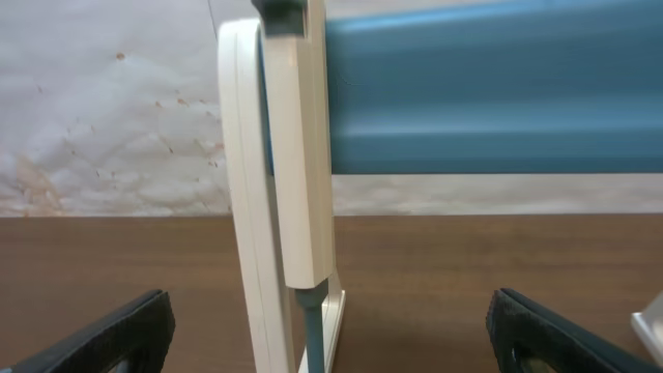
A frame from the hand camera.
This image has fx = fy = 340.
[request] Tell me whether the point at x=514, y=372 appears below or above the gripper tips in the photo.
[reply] The point at x=514, y=372 appears below the gripper tips in the photo.
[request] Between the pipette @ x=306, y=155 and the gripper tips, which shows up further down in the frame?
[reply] In the frame, the gripper tips appear further down.
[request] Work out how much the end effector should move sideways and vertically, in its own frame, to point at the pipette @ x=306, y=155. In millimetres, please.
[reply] The gripper should go 10 millimetres to the left and 22 millimetres up.
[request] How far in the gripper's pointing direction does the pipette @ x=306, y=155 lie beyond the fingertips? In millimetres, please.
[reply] Approx. 50 millimetres.
